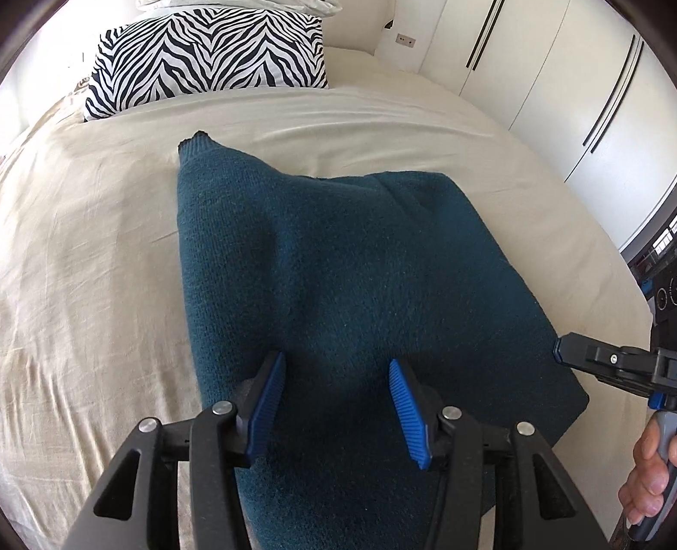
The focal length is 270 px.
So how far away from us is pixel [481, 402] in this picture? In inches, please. 4.8in
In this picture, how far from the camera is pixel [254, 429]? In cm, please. 6.4cm
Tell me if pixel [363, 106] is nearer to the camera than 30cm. no
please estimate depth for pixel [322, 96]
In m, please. 0.447m
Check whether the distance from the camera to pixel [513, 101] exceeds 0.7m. yes
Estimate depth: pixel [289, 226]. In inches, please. 5.6in
